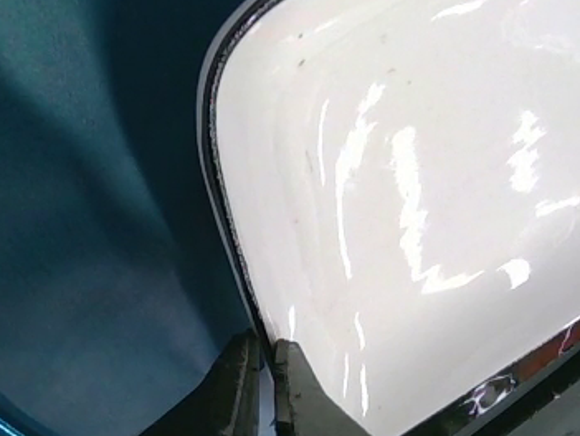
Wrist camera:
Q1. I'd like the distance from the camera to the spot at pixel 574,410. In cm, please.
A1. 38.0 centimetres.

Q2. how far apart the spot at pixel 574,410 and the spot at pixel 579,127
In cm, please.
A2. 26.4 centimetres.

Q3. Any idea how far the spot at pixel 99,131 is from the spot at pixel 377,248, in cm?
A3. 7.2 centimetres.

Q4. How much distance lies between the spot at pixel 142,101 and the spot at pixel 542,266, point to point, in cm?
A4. 13.3 centimetres.

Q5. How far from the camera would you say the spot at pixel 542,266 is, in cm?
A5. 19.9 centimetres.

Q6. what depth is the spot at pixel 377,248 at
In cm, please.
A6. 16.0 centimetres.

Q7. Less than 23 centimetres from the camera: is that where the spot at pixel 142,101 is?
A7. Yes.

